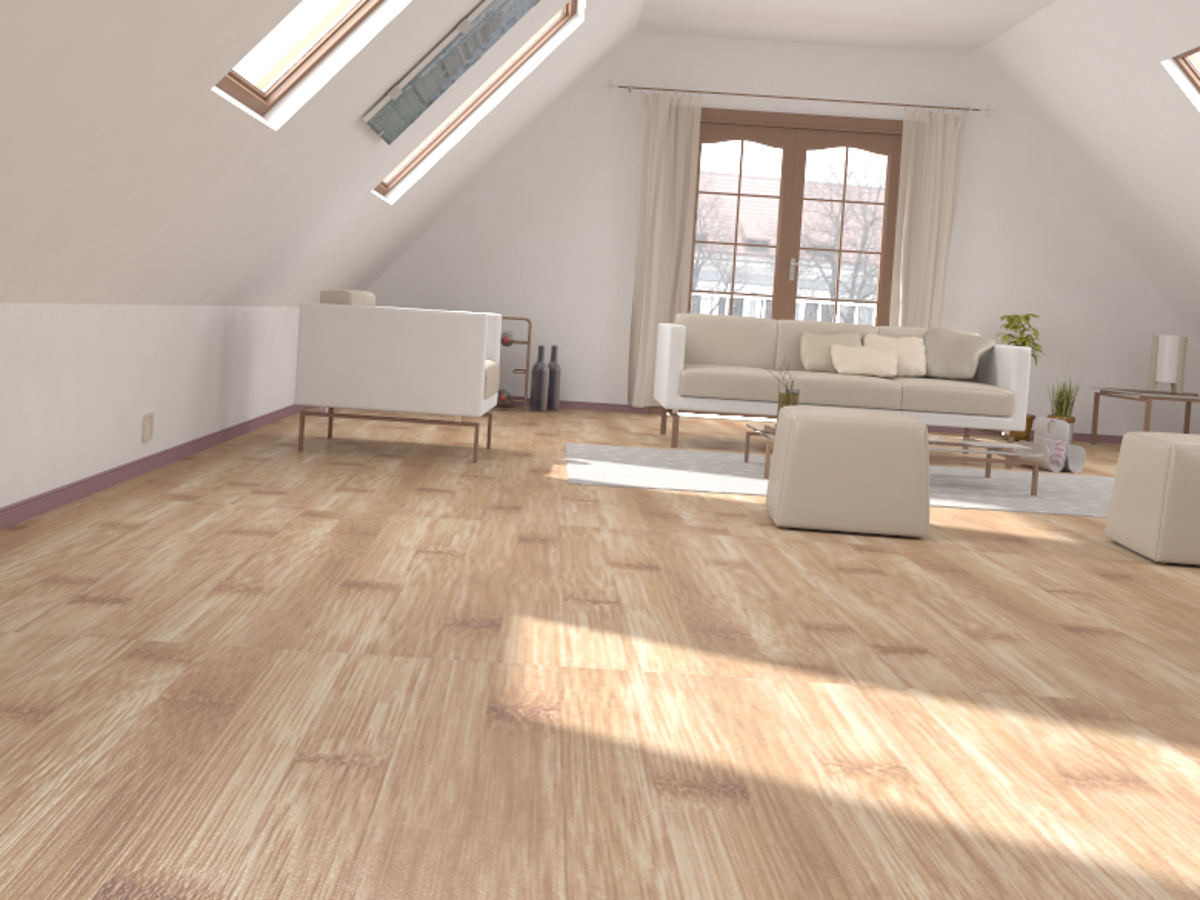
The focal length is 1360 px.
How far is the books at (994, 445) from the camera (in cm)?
615.6
